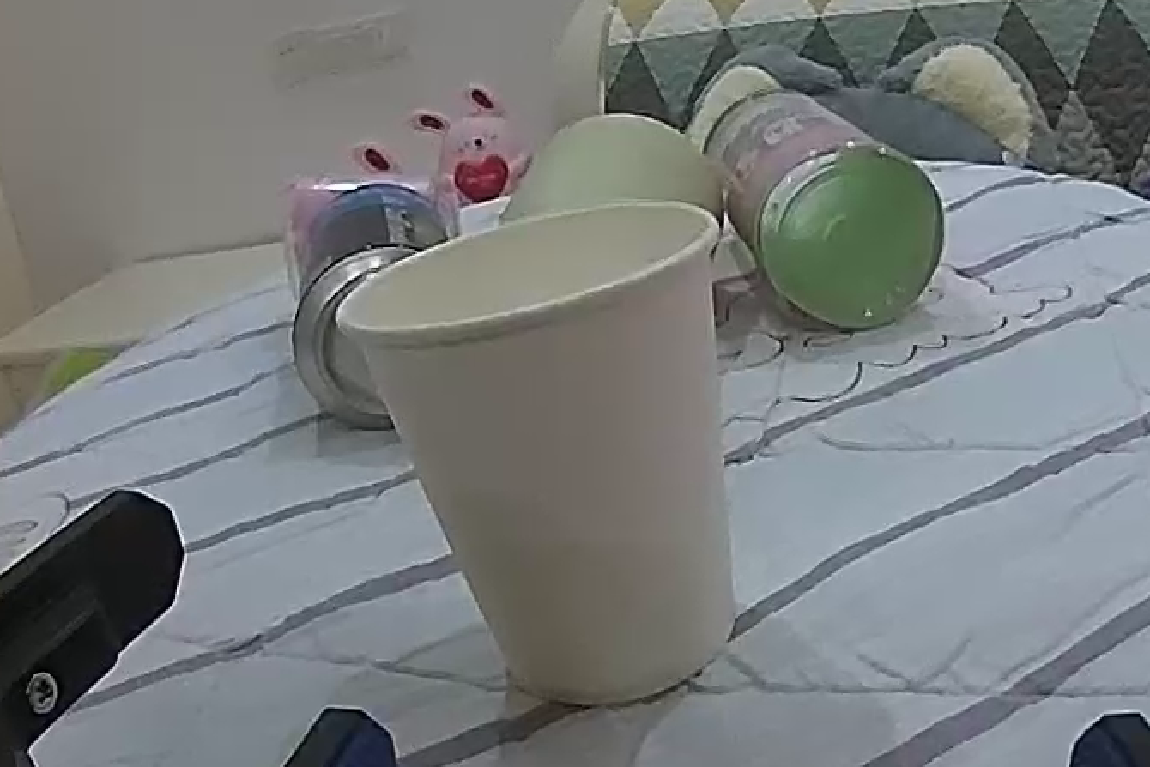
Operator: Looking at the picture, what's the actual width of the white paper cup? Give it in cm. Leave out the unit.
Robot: 5.6
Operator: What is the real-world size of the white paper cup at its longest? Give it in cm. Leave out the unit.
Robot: 10.1
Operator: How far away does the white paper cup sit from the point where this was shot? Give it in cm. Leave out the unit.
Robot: 16.8
